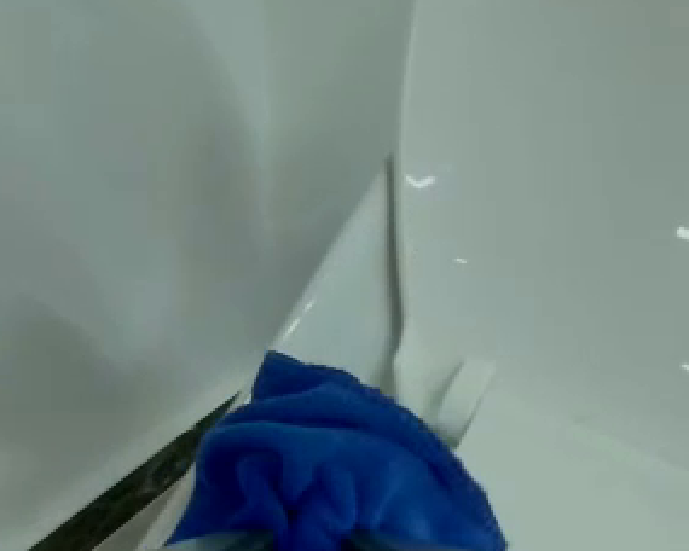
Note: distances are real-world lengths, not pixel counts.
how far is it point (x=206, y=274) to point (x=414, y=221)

About 19 in

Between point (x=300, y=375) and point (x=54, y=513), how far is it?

About 23 in

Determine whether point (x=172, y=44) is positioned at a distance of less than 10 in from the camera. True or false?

False

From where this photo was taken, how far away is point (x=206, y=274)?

About 23 in

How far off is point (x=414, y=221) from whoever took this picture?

About 7 in

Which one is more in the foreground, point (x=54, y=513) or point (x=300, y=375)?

Point (x=300, y=375)

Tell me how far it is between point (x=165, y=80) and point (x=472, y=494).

About 22 in

